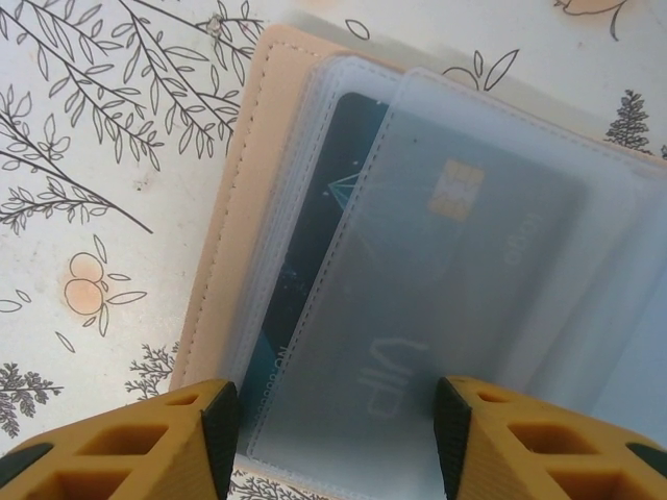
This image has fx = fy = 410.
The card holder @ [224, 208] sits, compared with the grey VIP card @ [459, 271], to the left in the photo.
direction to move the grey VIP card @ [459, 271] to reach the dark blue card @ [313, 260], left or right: left
